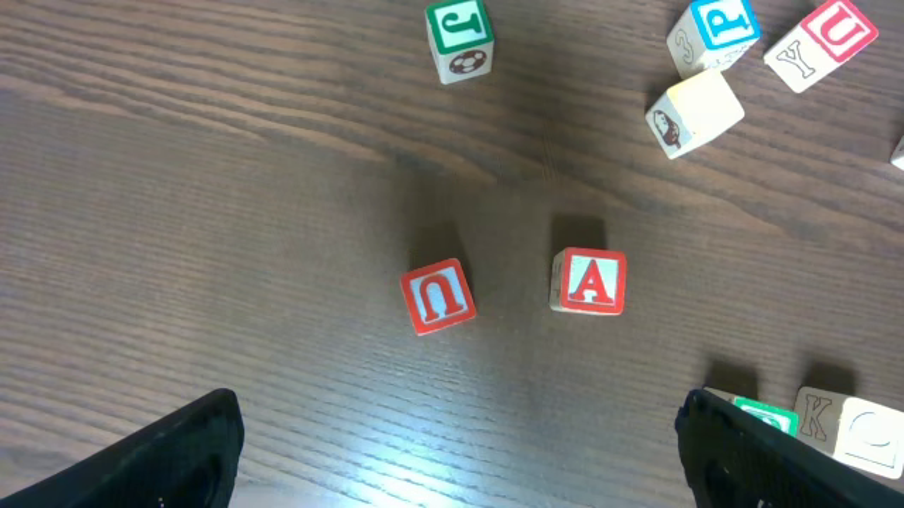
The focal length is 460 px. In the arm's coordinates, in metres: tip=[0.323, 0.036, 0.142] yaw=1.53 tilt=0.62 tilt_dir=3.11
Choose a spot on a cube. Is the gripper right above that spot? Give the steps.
Cube: pixel (695, 112)
Spot straight below the gripper: (454, 365)
Gap right in the image ≈ 0.119 m
Gap up in the image ≈ 0.127 m
Image right, in the arm's axes = (cos(yaw), sin(yaw)) = (cos(1.53), sin(1.53)) = (0.041, 0.999)
Image up, in the arm's axes = (-sin(yaw), cos(yaw)) = (-0.999, 0.041)
Move = gap right × image right + gap up × image up = 0.119 × (0.041, 0.999) + 0.127 × (-0.999, 0.041) = (-0.122, 0.124) m
Goal = tip + move = (0.323, 0.036) + (-0.122, 0.124) = (0.201, 0.160) m
Length of the move = √((-0.122)² + 0.124²) = 0.174 m
Lined up (within 0.02 m)? 0.174 ≥ 0.02, so no
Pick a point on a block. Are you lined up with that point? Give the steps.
Block: pixel (459, 30)
Spot straight below the gripper: (454, 365)
Gap right in the image ≈ 0.000 m
Gap up in the image ≈ 0.171 m
Image right, in the arm's axes = (cos(yaw), sin(yaw)) = (cos(1.53), sin(1.53)) = (0.041, 0.999)
Image up, in the arm's axes = (-sin(yaw), cos(yaw)) = (-0.999, 0.041)
Move = gap right × image right + gap up × image up = 0.000 × (0.041, 0.999) + 0.171 × (-0.999, 0.041) = (-0.171, 0.007) m
Goal = tip + move = (0.323, 0.036) + (-0.171, 0.007) = (0.152, 0.043) m
Length of the move = √((-0.171)² + 0.007²) = 0.171 m
Lined up (within 0.02 m)? 0.171 ≥ 0.02, so no
